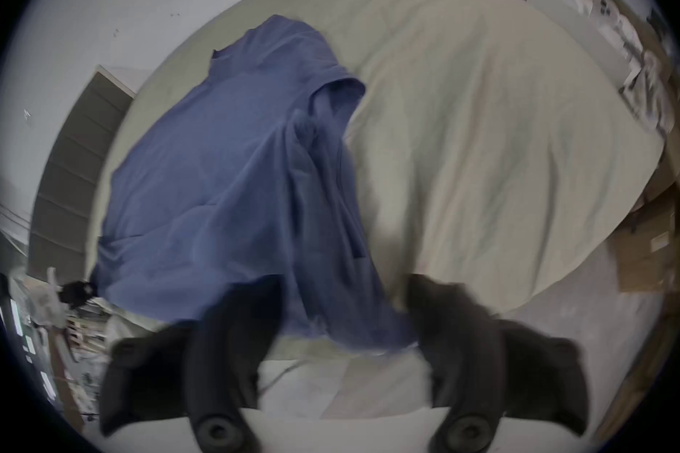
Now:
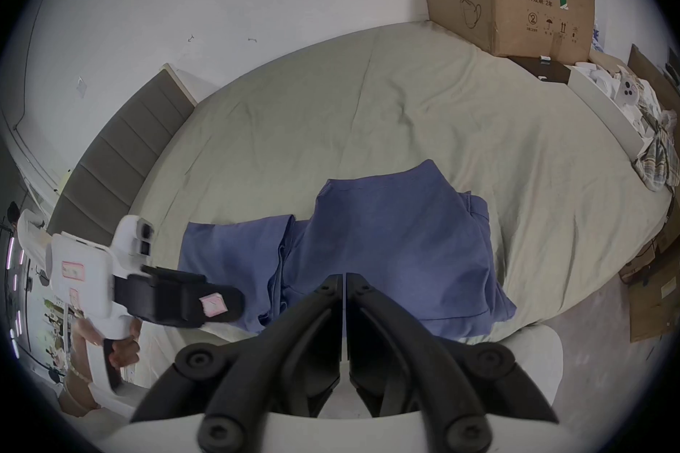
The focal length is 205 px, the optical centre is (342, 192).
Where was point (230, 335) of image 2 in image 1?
[156, 326]
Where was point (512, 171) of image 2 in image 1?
[439, 81]
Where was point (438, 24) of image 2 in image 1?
out of view
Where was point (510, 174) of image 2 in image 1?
[437, 86]
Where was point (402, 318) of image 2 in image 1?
on the gripper
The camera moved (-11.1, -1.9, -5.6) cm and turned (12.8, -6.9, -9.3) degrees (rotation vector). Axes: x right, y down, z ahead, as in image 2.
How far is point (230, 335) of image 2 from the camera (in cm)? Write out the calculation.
In image 1: (156, 326)
Lens distortion: too large to triangulate
Depth by eye ≈ 20.6 cm
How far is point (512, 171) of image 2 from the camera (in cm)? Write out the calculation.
In image 1: (439, 81)
Lens distortion: too large to triangulate
Depth by eye ≈ 21.6 cm
